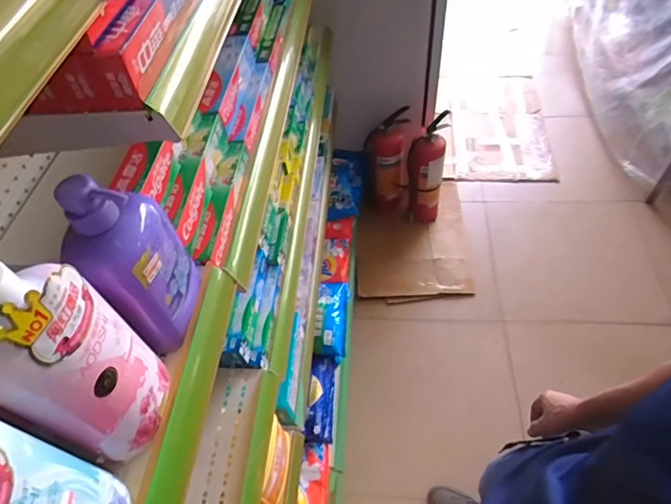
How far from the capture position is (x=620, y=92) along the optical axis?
6.074ft

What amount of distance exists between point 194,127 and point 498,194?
1711mm

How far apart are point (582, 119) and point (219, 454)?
7.117ft

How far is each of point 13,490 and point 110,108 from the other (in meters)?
0.272

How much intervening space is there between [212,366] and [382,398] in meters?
1.189

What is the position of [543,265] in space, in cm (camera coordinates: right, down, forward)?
(83.5, 5.5, 182.6)

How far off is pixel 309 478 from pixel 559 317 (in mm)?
1035

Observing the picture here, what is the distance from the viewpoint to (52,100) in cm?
36.1

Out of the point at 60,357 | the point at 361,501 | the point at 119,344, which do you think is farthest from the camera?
the point at 361,501

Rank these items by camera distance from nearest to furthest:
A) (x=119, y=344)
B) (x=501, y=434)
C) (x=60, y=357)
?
(x=60, y=357) → (x=119, y=344) → (x=501, y=434)

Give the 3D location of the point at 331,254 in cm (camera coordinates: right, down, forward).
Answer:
(-1.7, 0.8, 172.8)

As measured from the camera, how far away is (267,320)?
0.806m

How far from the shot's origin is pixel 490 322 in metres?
1.690

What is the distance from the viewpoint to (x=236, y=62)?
70.8 centimetres

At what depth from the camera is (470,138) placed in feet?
7.352

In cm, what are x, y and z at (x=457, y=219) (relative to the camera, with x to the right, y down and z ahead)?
(54.4, -14.3, 202.6)

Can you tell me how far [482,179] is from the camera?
82.34 inches

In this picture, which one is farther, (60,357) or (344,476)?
(344,476)

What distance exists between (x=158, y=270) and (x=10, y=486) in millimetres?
189

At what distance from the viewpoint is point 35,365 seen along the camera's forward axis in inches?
10.62

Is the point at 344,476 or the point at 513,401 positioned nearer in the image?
the point at 344,476

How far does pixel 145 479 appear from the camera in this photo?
383 millimetres

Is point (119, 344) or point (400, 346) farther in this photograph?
point (400, 346)
